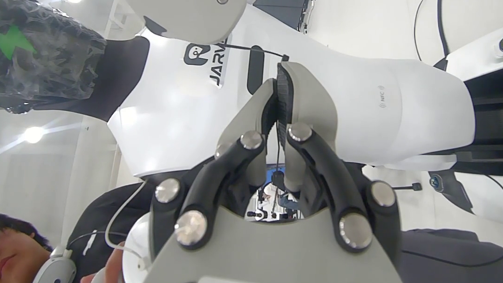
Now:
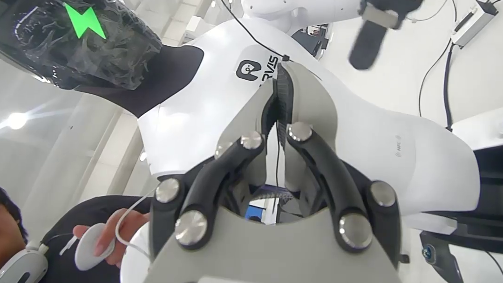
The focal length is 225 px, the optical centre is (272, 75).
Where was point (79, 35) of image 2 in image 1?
[9, 57]
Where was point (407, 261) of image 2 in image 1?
[419, 188]
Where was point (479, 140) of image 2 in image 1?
[474, 67]
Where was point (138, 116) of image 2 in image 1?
[106, 121]
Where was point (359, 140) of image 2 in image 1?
[338, 99]
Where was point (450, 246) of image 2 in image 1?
[455, 173]
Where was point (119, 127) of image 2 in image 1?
hidden
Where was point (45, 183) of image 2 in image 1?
[77, 185]
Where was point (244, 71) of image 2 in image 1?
[191, 55]
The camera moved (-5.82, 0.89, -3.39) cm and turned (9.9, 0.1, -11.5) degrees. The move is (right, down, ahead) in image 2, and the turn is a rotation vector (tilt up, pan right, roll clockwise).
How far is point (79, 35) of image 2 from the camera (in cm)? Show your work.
In image 1: (9, 57)
Lens distortion: too large to triangulate
Estimated depth ≈ 27.1 cm
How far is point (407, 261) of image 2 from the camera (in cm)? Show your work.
In image 1: (419, 188)
Lens distortion: too large to triangulate
Estimated depth ≈ 124.7 cm
